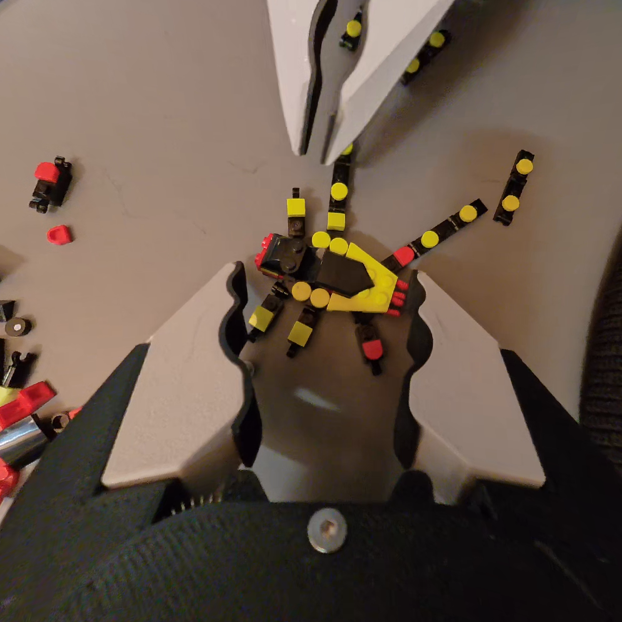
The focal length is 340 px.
In this picture, how far from the camera is the spot at pixel [280, 350]?
[1] 32.1 centimetres
[2] 7.2 centimetres
[3] 3.4 centimetres
[4] 15.2 centimetres
[4]
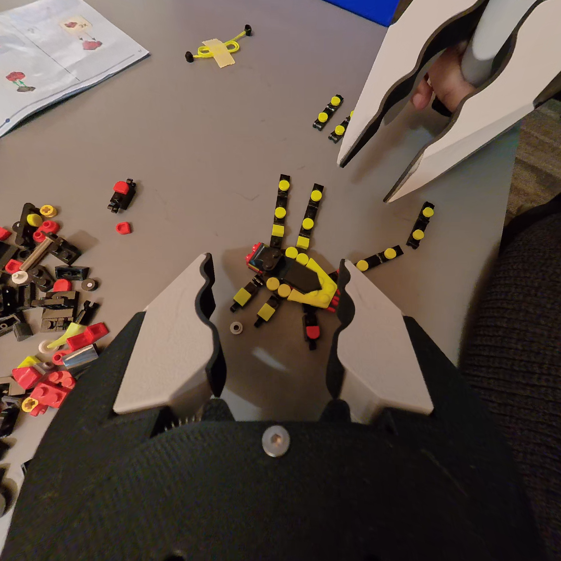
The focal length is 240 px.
In this picture, how far from the camera is the spot at pixel [395, 218]?
[1] 19.2 centimetres
[2] 60.1 centimetres
[3] 10.8 centimetres
[4] 34.0 centimetres
[1]
